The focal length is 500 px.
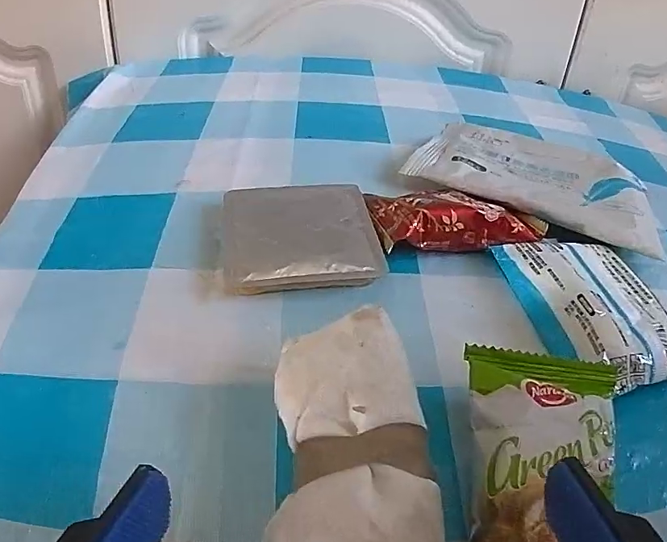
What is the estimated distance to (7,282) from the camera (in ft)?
0.62

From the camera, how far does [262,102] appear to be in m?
0.32

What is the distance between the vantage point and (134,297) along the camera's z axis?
0.19 metres

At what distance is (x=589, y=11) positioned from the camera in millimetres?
363

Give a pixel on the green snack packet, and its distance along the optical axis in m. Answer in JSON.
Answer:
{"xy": [533, 475], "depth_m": 0.120}

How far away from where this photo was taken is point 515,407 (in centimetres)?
13.5

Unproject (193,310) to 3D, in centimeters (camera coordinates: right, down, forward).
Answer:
(-5.4, 1.4, 18.4)

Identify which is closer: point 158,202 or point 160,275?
point 160,275

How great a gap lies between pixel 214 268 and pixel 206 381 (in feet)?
0.18

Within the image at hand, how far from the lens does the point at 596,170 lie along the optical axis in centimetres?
25.1

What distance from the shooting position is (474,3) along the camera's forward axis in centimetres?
36.7

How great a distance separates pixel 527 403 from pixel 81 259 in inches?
7.44

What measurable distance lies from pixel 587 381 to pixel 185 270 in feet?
0.52

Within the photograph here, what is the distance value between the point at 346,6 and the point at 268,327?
0.31m

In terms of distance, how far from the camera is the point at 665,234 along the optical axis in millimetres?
256

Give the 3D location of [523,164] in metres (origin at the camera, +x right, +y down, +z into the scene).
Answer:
(0.106, -0.062, 0.262)

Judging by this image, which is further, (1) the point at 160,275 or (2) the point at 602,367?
(1) the point at 160,275

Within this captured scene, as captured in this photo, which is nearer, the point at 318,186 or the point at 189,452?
the point at 189,452
